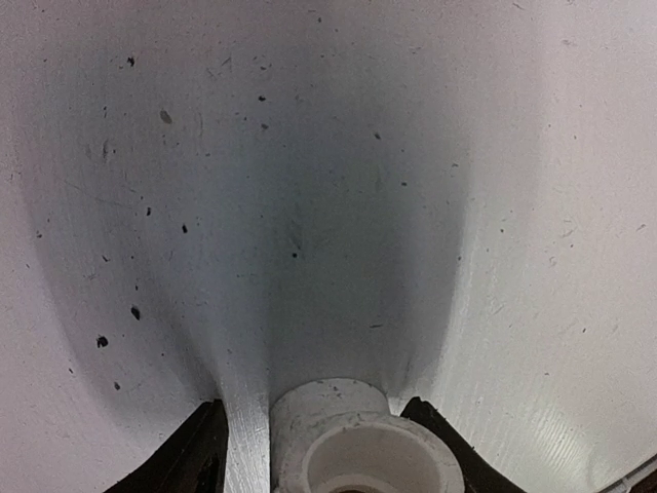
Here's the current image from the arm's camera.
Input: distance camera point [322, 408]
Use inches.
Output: I'd say 3.3 in.
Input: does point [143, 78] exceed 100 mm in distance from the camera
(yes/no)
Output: no
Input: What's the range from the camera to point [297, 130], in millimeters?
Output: That's 71 mm.
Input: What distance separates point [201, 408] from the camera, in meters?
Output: I'd estimate 0.084 m.
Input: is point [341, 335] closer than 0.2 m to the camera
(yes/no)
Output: yes
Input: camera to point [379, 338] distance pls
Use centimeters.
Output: 9.1 cm or so.
